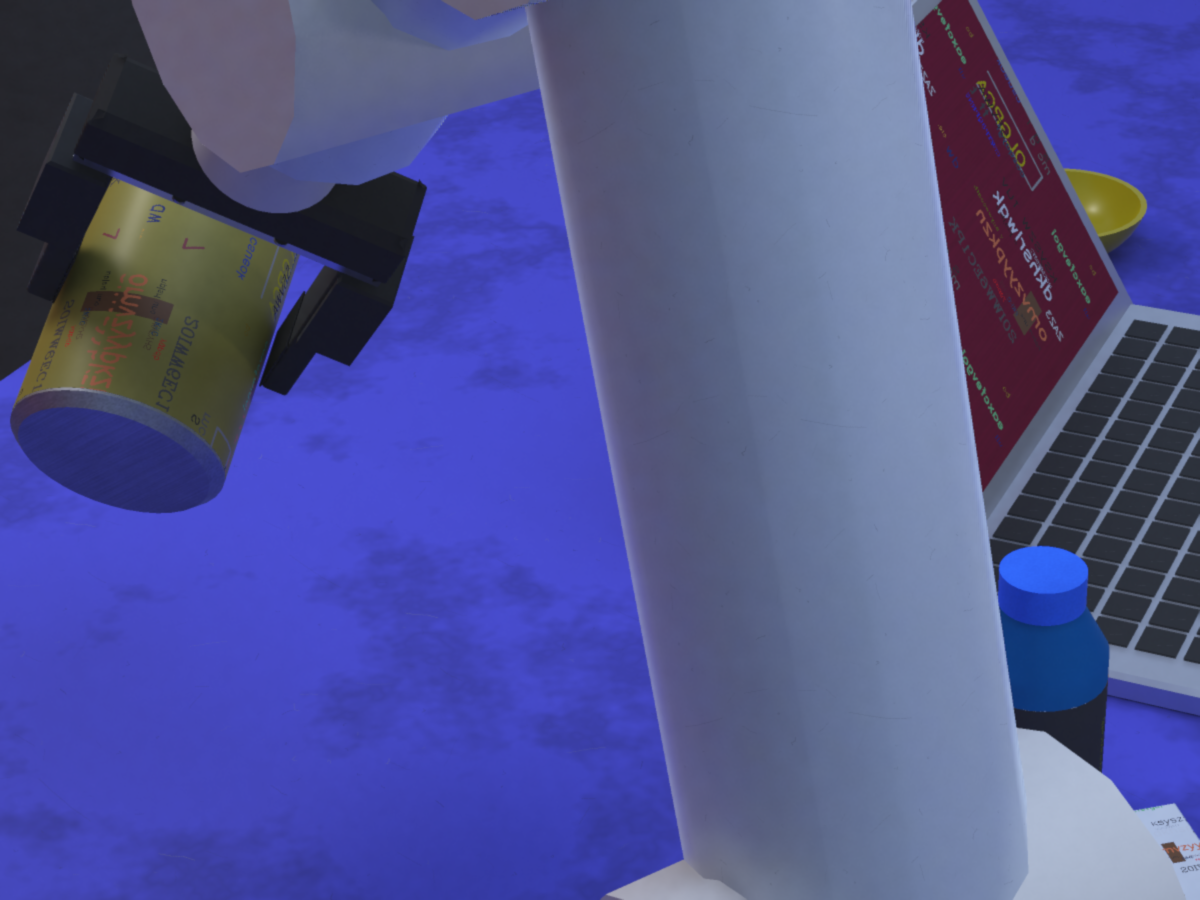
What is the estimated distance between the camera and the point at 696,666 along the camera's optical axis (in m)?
0.605

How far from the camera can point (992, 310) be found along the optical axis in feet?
3.914

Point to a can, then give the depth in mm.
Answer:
[151, 354], 898 mm

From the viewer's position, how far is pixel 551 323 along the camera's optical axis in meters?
1.334

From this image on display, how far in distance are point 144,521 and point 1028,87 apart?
2.052ft

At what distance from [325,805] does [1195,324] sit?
0.503 metres

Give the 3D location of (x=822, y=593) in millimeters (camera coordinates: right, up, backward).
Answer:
(47, -31, -587)

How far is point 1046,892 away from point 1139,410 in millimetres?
609

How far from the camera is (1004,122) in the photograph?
4.106ft

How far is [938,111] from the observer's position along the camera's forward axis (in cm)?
120.5

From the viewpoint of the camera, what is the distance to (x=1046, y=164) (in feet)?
4.176

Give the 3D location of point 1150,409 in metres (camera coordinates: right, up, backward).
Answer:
(0.243, 0.018, -1.213)

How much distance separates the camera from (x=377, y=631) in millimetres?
1107

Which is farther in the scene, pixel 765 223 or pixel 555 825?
pixel 555 825

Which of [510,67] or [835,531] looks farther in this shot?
[510,67]

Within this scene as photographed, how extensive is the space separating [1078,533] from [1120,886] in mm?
501

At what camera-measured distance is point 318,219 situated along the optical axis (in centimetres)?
84.2
